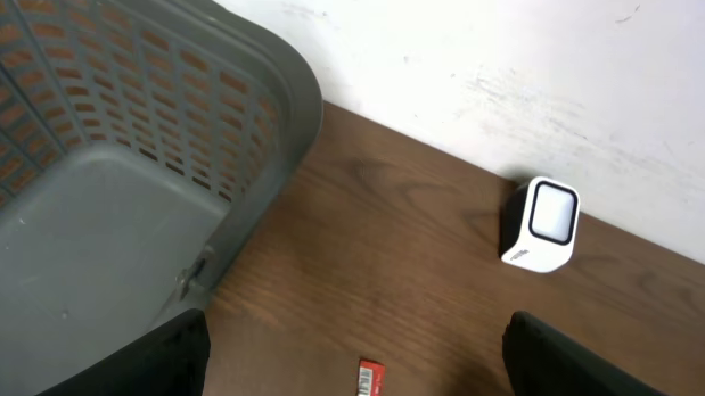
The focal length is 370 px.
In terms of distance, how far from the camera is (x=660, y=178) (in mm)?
540

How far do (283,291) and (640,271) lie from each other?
1.992 feet

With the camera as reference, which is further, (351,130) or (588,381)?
(351,130)

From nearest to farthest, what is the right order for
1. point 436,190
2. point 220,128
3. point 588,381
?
point 588,381 < point 220,128 < point 436,190

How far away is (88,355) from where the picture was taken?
1.268 feet

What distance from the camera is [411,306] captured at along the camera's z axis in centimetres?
49.4

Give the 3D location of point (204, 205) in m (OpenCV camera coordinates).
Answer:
(-0.193, 0.010, 0.484)

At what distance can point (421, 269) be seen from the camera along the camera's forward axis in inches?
20.57

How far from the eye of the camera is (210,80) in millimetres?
311

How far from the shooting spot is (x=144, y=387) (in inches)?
2.69

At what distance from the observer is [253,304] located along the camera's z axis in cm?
44.4

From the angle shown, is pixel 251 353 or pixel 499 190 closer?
pixel 251 353

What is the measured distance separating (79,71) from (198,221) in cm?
20.5

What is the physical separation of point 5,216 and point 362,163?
1.458ft

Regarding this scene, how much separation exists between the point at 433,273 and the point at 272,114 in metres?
0.338

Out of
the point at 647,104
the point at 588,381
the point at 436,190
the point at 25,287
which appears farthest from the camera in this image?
the point at 436,190

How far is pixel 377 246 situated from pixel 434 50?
27.1 cm

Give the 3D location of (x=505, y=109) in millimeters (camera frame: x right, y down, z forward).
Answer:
(215, -125, 520)

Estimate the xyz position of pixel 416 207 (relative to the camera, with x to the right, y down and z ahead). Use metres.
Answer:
(0.097, 0.015, 0.564)

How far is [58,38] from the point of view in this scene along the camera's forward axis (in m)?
0.347

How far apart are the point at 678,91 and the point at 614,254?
12.26 inches

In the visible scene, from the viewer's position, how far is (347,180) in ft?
1.813

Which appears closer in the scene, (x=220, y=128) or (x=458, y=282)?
(x=220, y=128)
